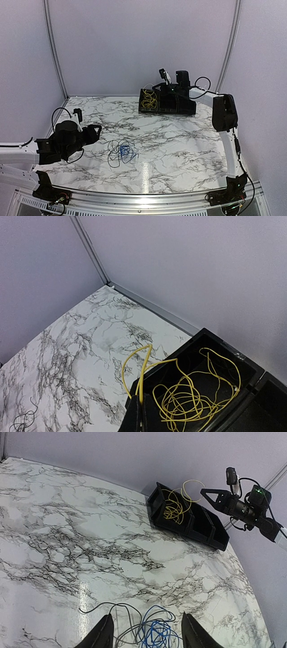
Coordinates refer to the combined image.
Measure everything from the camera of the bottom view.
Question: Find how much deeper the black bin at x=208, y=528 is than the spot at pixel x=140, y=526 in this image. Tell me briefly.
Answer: Estimated 111 millimetres.

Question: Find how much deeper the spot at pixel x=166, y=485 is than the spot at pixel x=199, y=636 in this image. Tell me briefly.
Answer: Estimated 530 millimetres.

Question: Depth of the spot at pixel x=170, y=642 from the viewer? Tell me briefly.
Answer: Roughly 260 millimetres from the viewpoint.

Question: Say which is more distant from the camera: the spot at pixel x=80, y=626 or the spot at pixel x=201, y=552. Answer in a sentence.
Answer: The spot at pixel x=201, y=552 is deeper.

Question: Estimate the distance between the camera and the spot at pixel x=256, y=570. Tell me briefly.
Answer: Approximately 653 millimetres.

